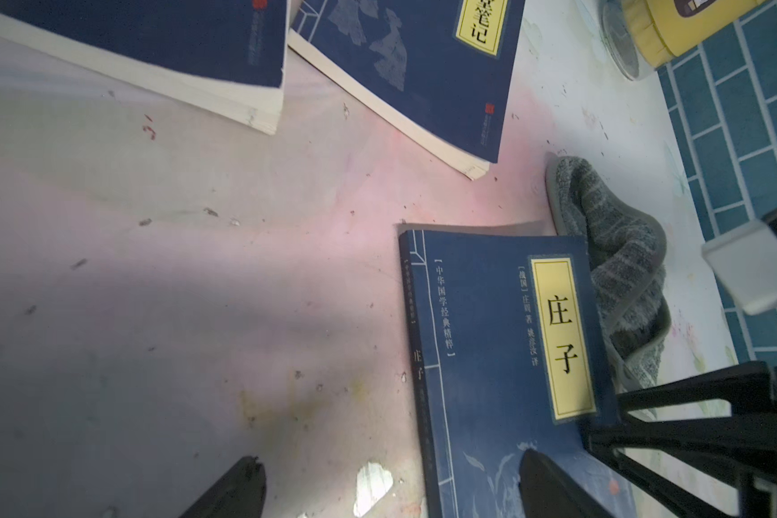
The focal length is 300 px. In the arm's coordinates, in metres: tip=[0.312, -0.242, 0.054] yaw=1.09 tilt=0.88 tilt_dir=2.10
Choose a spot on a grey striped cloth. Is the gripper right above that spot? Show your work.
Grey striped cloth: pixel (623, 261)
Going straight down, the gripper lands at: (342, 435)
Gap right in the image ≈ 0.201 m
Gap up in the image ≈ 0.095 m
Image right, in the arm's axes = (cos(yaw), sin(yaw)) = (cos(1.09), sin(1.09)) = (0.462, 0.887)
Image up, in the arm's axes = (-sin(yaw), cos(yaw)) = (-0.887, 0.462)
Move = gap right × image right + gap up × image up = 0.201 × (0.462, 0.887) + 0.095 × (-0.887, 0.462) = (0.009, 0.222) m
Target = tip + move = (0.312, -0.242) + (0.009, 0.222) = (0.321, -0.020) m
Distance to move = √(0.009² + 0.222²) = 0.222 m
Lined up (within 0.02 m)? 0.222 ≥ 0.02, so no
